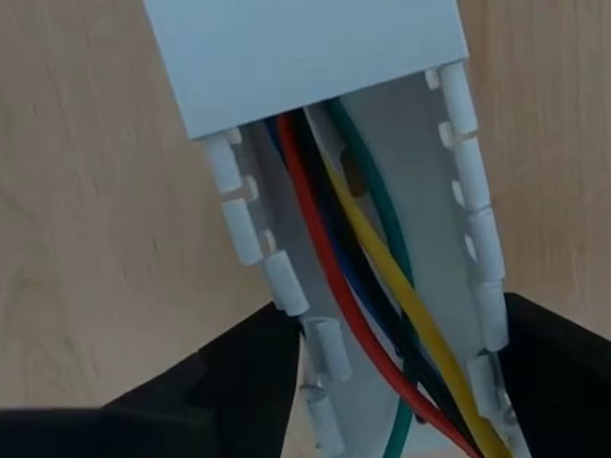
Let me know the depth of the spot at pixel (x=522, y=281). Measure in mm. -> roughly 130 mm
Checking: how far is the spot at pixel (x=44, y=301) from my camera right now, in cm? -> roughly 15.9 cm
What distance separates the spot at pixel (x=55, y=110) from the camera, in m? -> roughly 0.149 m
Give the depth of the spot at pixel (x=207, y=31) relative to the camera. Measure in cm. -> roughly 8.0 cm
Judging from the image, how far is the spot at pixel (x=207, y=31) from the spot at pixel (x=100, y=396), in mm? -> roughly 130 mm
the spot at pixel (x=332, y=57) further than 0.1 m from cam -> nope
